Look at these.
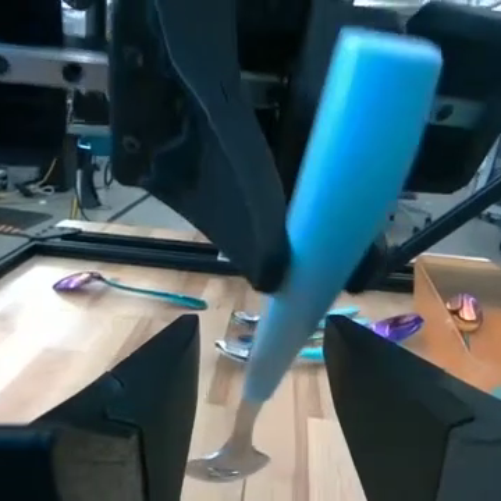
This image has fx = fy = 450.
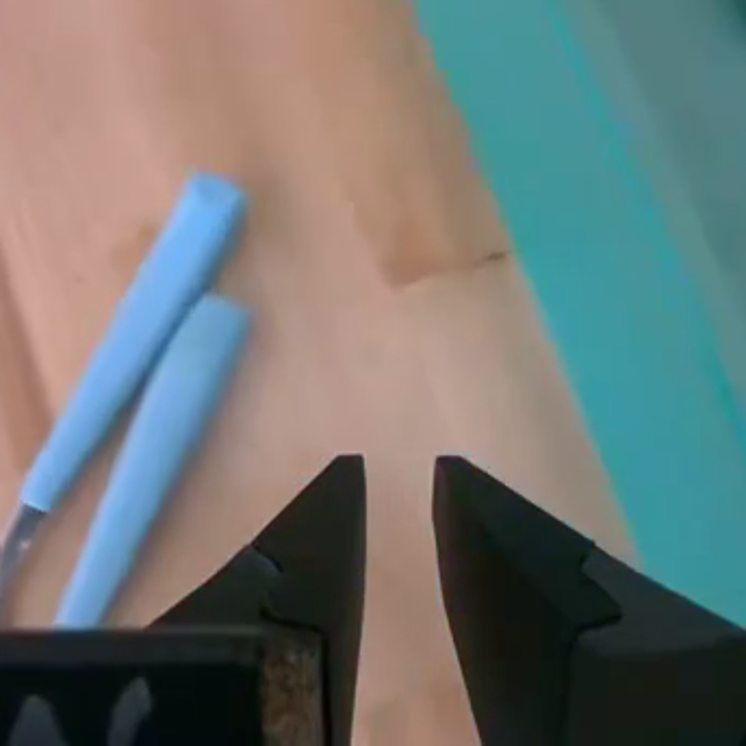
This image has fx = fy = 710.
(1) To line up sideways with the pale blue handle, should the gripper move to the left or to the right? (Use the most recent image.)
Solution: left
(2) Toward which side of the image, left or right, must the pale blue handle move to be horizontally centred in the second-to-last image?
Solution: left
